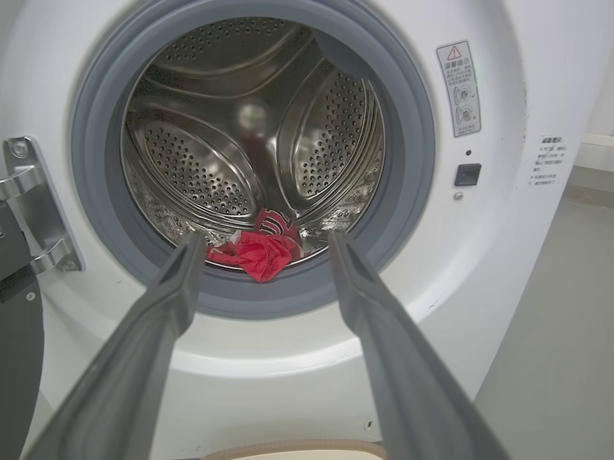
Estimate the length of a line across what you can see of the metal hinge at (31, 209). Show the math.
Actual span ≈ 12.2 cm
Edge pixels: (5, 140), (53, 267)
Apparent span = √((53 − 5)² + (267 − 140)²) = 136 px
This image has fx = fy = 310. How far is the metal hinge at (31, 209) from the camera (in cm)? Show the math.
Depth = focal length × actual span / apparent span = 310 × 12.2 / 136 = 27.8 cm
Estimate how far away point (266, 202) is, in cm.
75.4
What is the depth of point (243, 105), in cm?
63.9
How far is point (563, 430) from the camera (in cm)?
50.7
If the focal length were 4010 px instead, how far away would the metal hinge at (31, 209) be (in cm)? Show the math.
Depth = focal length × actual span / apparent span = 4010 × 12.2 / 136 = 359.7 cm
